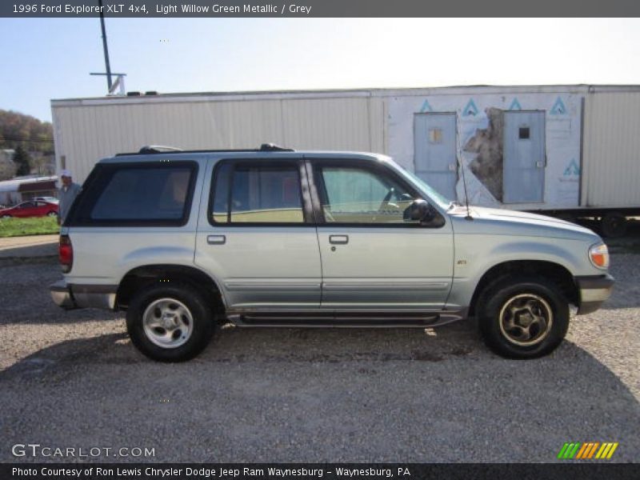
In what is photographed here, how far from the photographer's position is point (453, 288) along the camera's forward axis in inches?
159

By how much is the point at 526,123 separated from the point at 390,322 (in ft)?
23.4

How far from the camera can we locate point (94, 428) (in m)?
3.15

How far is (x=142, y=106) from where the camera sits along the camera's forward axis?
9336mm

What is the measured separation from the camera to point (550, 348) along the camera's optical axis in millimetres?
4070

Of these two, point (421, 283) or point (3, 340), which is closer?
point (421, 283)

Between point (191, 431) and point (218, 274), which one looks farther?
point (218, 274)

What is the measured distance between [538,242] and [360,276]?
1.56 meters

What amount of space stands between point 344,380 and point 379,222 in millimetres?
1377

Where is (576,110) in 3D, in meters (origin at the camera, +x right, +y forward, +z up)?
(5.28, 9.38, 2.68)

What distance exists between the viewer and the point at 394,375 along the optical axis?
12.7 ft

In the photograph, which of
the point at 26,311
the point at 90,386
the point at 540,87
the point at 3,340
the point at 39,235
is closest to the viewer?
the point at 90,386

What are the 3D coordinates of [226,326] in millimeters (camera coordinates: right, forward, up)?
(-1071, 5238, -997)

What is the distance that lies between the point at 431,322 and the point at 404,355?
1.60 feet

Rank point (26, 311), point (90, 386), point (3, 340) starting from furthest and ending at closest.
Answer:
point (26, 311)
point (3, 340)
point (90, 386)

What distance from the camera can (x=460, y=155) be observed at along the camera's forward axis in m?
9.26

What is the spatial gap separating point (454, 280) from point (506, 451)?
1534 mm

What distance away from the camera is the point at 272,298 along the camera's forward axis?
13.6 feet

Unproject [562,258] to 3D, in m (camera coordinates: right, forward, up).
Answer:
(2.11, 3.97, -0.16)

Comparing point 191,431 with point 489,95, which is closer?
point 191,431

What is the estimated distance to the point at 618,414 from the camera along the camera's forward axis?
3.20m

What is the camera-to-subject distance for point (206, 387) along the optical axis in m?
3.73

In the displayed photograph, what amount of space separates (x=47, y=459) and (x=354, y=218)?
281cm
